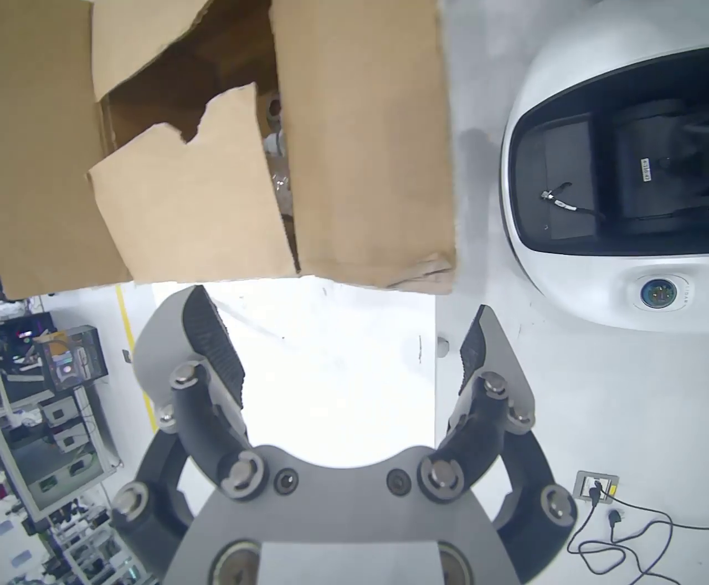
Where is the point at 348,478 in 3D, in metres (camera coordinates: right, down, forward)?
(0.001, 0.041, 0.059)

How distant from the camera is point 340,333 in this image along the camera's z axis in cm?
37.7

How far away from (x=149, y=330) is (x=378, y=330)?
0.284m

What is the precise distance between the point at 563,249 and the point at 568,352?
447 millimetres

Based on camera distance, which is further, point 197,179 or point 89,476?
point 89,476

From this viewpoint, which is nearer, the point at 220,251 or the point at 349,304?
the point at 220,251

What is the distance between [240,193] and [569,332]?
93.8cm

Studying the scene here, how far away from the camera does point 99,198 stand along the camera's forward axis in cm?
25.9

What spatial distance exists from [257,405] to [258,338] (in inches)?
5.43

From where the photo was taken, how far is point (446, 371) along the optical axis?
3.075ft

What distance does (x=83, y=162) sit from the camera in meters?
0.256

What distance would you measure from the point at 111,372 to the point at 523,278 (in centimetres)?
319.1

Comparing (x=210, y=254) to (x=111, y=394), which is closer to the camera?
(x=210, y=254)

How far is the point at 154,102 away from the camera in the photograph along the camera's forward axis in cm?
30.3

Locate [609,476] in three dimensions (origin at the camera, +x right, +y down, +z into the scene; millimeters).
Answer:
(837, 573, 746)

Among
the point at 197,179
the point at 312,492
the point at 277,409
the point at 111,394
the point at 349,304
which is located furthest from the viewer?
the point at 111,394

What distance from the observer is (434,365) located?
324mm

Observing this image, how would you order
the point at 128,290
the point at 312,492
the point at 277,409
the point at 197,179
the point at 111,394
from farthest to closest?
the point at 111,394 → the point at 128,290 → the point at 277,409 → the point at 197,179 → the point at 312,492

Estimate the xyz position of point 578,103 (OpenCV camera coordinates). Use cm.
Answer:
(42.8, -35.2, 44.2)

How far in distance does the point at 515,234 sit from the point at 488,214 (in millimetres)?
287

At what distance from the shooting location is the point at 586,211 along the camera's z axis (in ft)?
1.622

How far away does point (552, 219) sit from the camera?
1.715 ft

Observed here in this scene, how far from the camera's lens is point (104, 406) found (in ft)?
8.535
